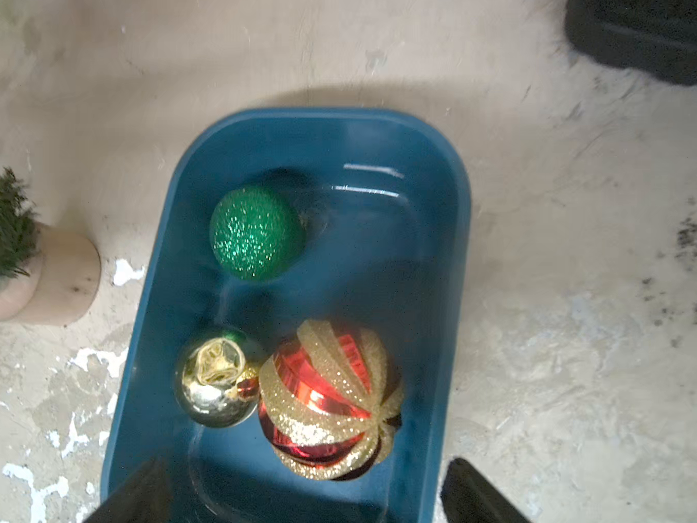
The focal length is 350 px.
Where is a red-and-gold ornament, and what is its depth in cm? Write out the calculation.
Position in the image: (328, 379)
Opposite edges: (260, 399), (401, 402)
Size in pixels = √((401 - 260)² + (402 - 399)²) = 141 px
Actual size ≈ 6.7 cm
Depth = focal length · actual size / size in pixels = 350 · 6.7 / 141 = 16.6 cm
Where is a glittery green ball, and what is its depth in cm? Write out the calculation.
Position in the image: (256, 229)
Opposite edges: (218, 203), (290, 264)
Size in pixels = √((290 - 218)² + (264 - 203)²) = 94 px
Actual size ≈ 5.4 cm
Depth = focal length · actual size / size in pixels = 350 · 5.4 / 94 = 20.1 cm
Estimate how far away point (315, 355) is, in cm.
16.4
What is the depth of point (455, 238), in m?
0.16
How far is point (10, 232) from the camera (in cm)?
24.5
